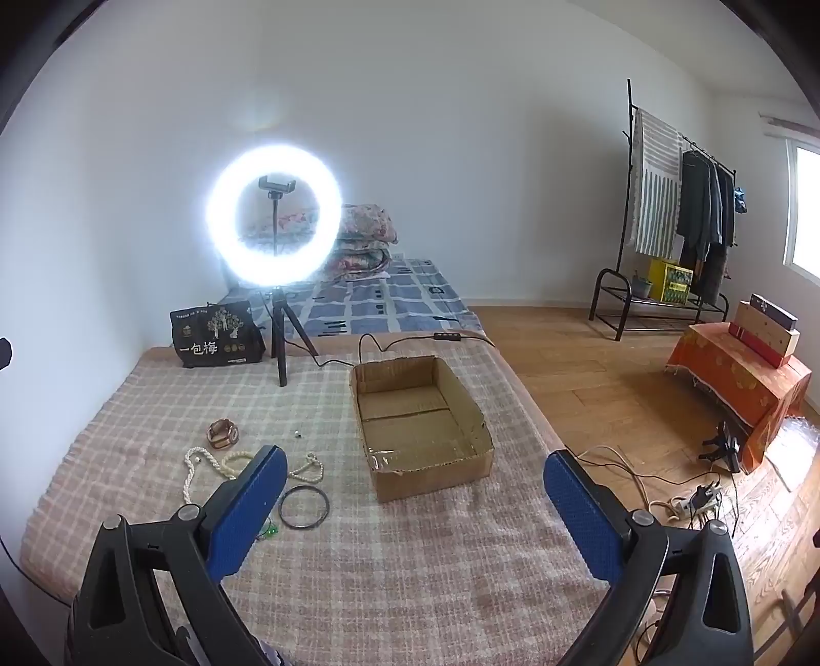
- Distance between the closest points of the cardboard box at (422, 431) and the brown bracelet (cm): 21.2
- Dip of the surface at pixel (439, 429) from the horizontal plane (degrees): 1
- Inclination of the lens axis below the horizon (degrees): 24
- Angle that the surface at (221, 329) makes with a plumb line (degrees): 12
